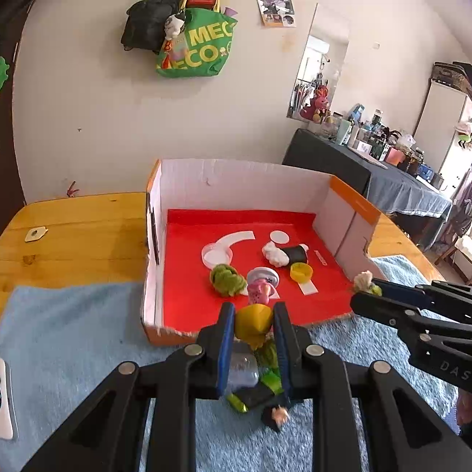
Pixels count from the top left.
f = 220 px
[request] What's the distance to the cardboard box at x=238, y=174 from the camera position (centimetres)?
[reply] 31.9
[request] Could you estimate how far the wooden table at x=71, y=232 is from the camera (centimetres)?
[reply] 28.3
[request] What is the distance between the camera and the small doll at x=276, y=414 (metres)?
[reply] 0.151
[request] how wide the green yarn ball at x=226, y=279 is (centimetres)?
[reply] 4.2
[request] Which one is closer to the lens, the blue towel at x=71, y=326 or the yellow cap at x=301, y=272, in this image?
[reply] blue towel
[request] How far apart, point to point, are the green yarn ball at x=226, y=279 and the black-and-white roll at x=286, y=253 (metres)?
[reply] 0.102
